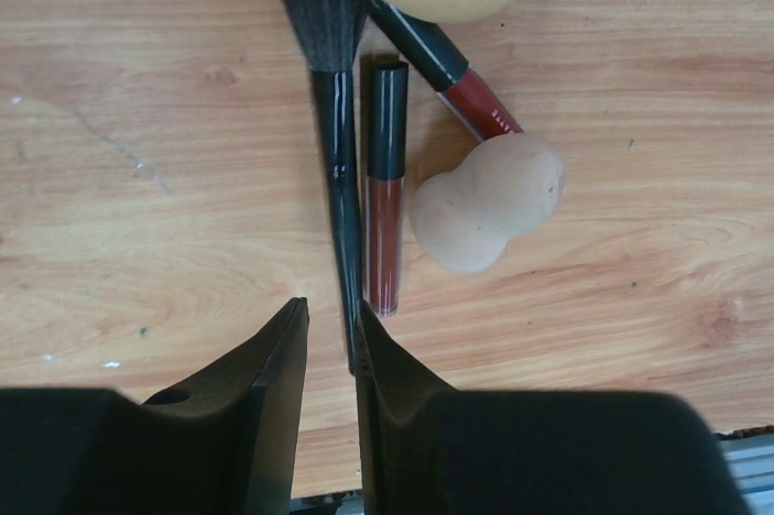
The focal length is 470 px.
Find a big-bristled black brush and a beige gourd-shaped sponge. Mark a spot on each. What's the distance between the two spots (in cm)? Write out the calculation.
Big-bristled black brush: pixel (326, 9), depth ≈ 12.9 cm
Beige gourd-shaped sponge: pixel (486, 201), depth ≈ 15.0 cm
Gap across the image ≈ 7.1 cm
Depth gap = 15.0 - 12.9 = 2.1 cm
Straight-line distance = √(gap across the image² + depth gap²) = √(7.1² + 2.1²) = 7.4 cm
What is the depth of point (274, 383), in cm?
8.8
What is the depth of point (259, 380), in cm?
8.4
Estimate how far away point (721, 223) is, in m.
0.221
